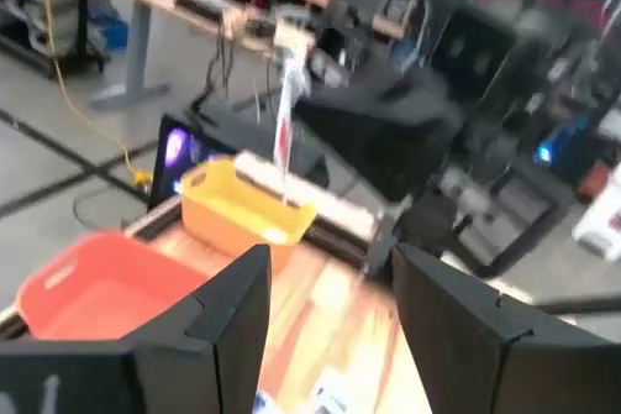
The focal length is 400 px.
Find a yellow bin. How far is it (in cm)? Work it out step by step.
Location: (238, 226)
Opposite edges: (182, 180), (296, 245)
Apparent size = √((296 − 182)² + (245 − 180)²) = 131 px
Real size ≈ 20.6 cm
Depth = focal length × real size / apparent size = 400 × 20.6 / 131 = 62.9 cm
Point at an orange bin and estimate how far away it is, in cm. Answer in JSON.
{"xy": [112, 283], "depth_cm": 51.3}
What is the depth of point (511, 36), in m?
0.198
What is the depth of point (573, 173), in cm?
353.1
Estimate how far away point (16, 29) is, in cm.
272.7
